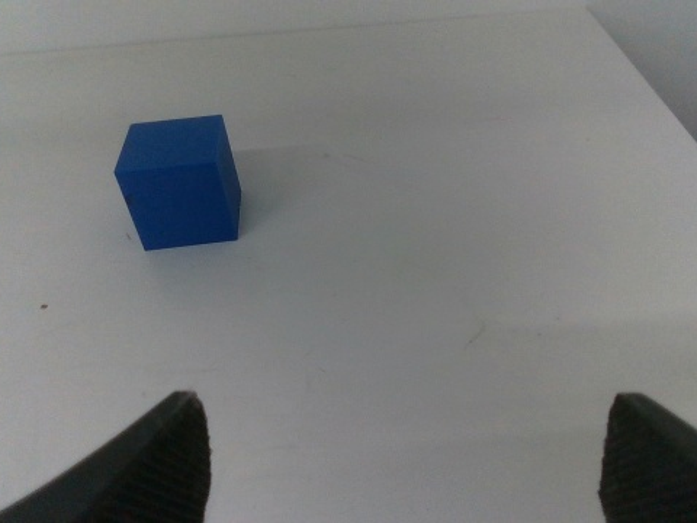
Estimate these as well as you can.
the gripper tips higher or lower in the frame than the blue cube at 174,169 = lower
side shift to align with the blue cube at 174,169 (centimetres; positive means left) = +11
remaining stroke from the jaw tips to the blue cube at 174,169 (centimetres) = 23
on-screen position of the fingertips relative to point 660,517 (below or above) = above
